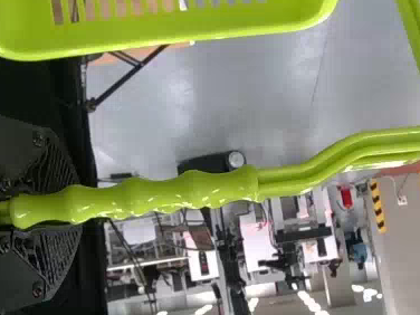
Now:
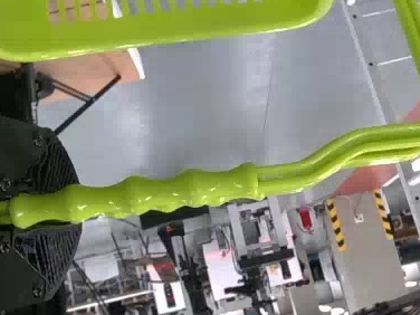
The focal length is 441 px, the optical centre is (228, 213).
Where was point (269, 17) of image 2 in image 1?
moved
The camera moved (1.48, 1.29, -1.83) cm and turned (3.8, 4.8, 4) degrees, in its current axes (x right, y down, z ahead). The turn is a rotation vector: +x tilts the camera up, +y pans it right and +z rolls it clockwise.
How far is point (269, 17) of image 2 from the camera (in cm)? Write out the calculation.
Same point in image 1: it moved, so can't triangulate
Depth ≈ 32.7 cm
